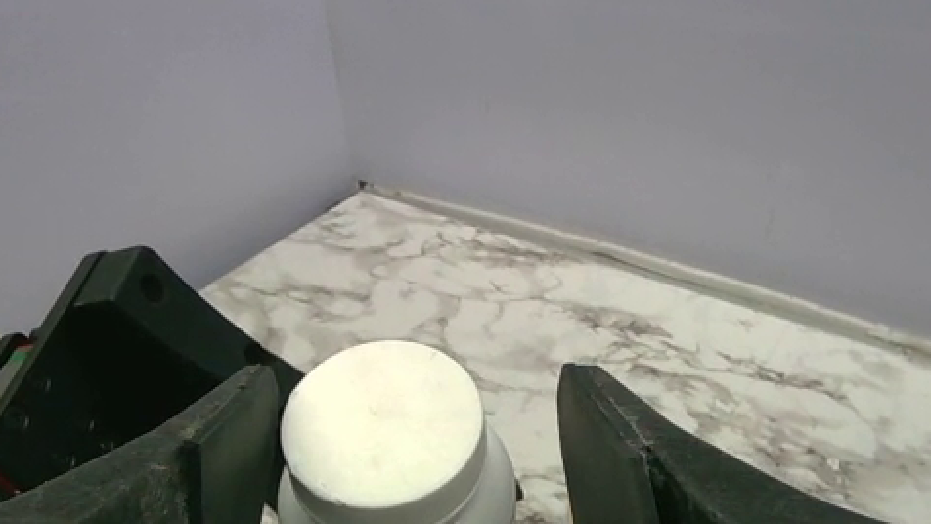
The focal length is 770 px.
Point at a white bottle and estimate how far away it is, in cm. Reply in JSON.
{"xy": [398, 495], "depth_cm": 13.5}
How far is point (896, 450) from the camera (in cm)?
53.5
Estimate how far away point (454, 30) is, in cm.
77.9
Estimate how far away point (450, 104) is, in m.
0.834
